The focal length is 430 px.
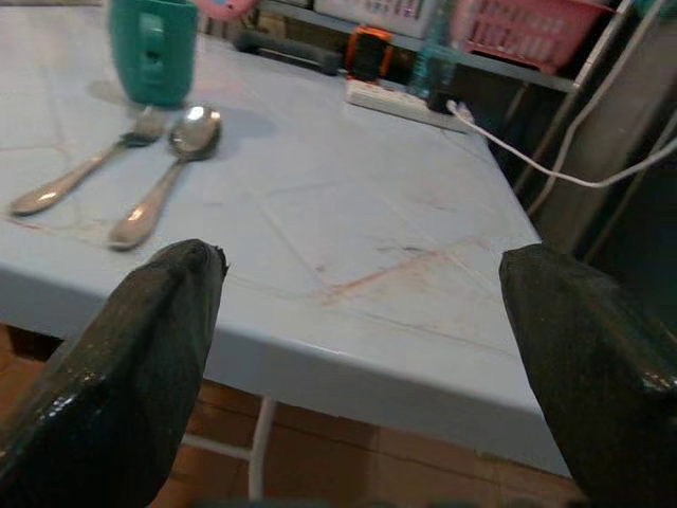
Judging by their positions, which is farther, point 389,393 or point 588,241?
point 588,241

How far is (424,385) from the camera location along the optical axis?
0.584ft

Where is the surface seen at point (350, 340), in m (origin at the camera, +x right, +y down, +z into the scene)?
(0.006, 0.042, 0.191)

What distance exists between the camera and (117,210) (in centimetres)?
24.2

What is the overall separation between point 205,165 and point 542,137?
2.472 feet

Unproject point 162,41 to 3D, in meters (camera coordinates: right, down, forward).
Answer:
(-0.146, -0.171, 0.355)

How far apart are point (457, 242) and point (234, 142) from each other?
0.682 feet

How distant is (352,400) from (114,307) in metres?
0.137

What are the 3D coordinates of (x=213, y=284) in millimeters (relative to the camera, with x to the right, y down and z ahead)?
(-27, 8, 95)

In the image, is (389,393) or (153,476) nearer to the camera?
(153,476)

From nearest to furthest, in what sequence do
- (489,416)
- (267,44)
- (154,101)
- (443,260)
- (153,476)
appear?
(153,476), (489,416), (443,260), (154,101), (267,44)

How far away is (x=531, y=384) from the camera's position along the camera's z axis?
88 millimetres

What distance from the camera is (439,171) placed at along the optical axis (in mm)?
433

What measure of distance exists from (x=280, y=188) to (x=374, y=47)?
50.4 cm

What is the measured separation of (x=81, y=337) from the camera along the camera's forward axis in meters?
0.063

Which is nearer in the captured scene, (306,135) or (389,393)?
(389,393)

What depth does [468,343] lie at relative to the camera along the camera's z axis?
0.206m

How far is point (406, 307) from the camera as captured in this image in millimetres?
222

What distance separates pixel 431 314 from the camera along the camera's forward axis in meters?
0.221

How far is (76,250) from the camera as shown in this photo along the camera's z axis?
20.2 centimetres

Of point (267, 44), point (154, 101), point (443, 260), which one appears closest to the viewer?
point (443, 260)

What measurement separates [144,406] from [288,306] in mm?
141
